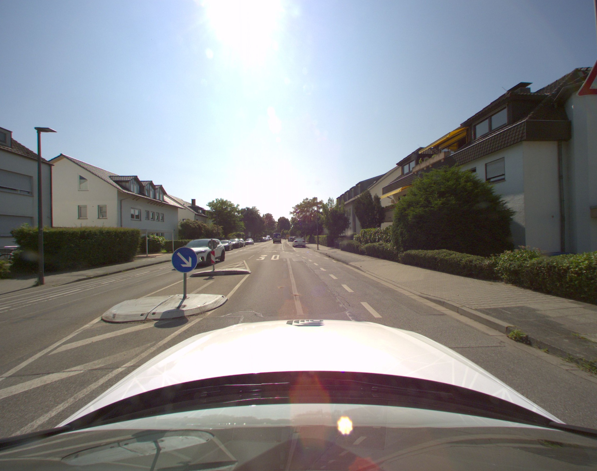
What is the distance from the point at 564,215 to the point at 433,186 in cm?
666

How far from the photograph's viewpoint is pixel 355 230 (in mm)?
33904

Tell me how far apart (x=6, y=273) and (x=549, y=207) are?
24.8 meters

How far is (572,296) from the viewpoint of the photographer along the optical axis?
15.4 ft

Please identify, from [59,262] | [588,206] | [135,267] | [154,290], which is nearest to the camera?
[154,290]

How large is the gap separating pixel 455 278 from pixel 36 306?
1216 cm

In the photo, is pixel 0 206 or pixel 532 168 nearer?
pixel 532 168

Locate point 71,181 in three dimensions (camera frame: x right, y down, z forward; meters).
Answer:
(-24.27, -5.76, 24.54)

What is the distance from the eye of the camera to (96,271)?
13.0 meters

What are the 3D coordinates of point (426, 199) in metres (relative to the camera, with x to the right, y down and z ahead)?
(6.12, -1.71, 10.65)

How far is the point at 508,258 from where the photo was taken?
20.0 ft

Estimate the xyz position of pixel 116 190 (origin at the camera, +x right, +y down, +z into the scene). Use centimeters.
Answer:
(-1932, -476, 2438)

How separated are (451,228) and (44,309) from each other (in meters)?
13.7

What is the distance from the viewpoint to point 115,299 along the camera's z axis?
21.6 ft

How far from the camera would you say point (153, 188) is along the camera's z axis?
103 feet

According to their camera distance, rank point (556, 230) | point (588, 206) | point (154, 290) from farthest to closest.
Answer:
point (556, 230) > point (588, 206) > point (154, 290)

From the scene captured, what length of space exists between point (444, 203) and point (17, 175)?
86.4ft

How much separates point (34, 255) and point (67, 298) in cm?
836

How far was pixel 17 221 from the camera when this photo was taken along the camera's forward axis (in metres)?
15.7

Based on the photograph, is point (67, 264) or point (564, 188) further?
point (67, 264)

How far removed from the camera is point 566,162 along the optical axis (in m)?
10.5

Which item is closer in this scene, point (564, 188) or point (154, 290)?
point (154, 290)

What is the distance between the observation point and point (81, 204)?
24.6 meters
